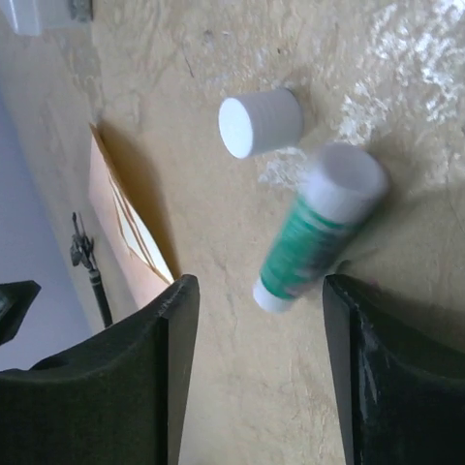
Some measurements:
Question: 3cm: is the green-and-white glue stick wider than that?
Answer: No

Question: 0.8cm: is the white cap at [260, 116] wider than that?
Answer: Yes

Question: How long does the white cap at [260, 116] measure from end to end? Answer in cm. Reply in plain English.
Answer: It's about 2.7cm long.

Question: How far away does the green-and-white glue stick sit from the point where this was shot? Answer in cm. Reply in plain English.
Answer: 11.1cm or so.

